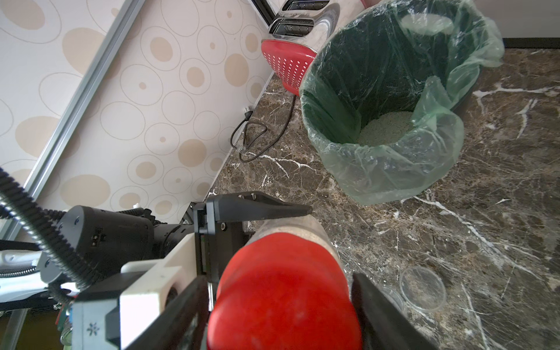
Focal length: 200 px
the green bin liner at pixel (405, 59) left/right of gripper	Right
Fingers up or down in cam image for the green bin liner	Up
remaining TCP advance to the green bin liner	29 cm
